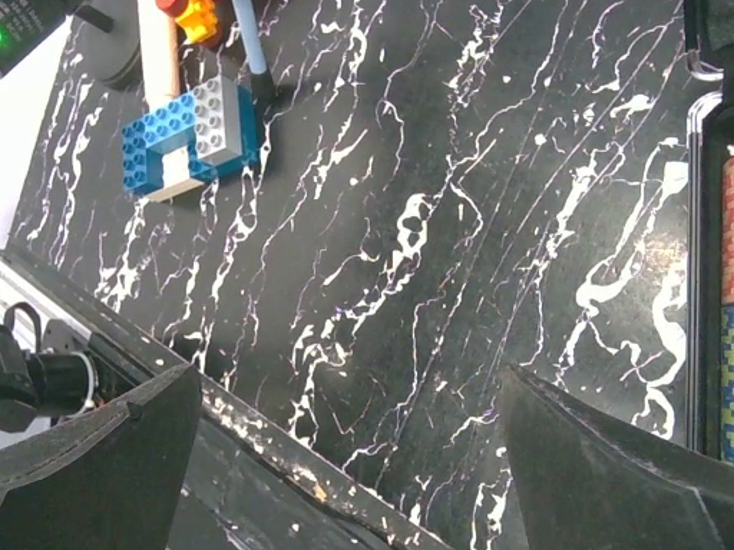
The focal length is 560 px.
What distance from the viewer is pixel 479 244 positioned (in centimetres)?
36.4

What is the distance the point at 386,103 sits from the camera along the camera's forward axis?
0.417 m

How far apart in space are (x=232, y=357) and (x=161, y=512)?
353 mm

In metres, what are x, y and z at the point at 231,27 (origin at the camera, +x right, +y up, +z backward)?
(-0.123, 0.224, -0.517)

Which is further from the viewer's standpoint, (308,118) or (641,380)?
(308,118)

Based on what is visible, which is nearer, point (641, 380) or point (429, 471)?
point (641, 380)

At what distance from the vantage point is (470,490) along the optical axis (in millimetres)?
344

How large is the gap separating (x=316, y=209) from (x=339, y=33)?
0.140m

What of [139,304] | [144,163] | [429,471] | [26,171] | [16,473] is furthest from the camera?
[26,171]

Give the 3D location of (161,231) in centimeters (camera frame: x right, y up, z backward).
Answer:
(-19.7, 4.2, -53.5)

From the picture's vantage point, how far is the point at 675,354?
0.297 meters

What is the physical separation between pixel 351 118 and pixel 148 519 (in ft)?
1.194

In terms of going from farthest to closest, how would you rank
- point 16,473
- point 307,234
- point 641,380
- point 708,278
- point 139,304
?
point 139,304, point 307,234, point 641,380, point 708,278, point 16,473

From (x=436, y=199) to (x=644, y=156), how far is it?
127 mm

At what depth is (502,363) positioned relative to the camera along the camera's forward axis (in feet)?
1.131

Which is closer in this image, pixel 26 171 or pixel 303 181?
pixel 303 181

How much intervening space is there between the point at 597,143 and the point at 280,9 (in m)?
0.299

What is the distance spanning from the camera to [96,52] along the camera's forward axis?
0.609 metres

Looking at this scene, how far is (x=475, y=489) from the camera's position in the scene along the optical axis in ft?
1.122

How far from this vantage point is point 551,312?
0.334m

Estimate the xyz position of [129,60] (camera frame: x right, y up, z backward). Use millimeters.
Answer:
(-240, 216, -571)

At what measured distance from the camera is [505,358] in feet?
1.129

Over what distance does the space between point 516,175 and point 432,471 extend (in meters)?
0.196
